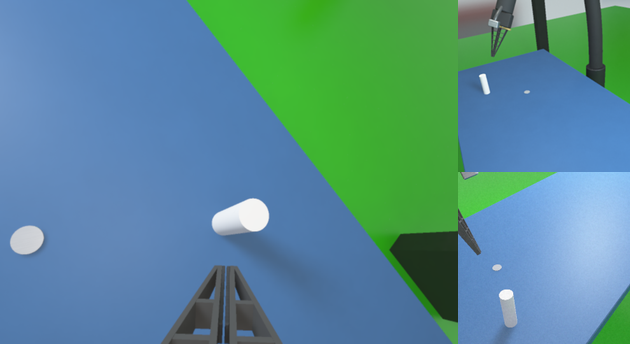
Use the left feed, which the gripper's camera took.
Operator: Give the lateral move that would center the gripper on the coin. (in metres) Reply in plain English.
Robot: Centering the tool tip on the coin calls for a sideways translation of 0.172 m to the left.
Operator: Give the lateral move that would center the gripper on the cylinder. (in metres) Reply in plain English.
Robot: Centering the tool tip on the cylinder calls for a sideways translation of 0.011 m to the right.
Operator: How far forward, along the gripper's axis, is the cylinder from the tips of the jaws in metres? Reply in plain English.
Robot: The gripper's remaining advance to be level with the cylinder is 0.082 m.
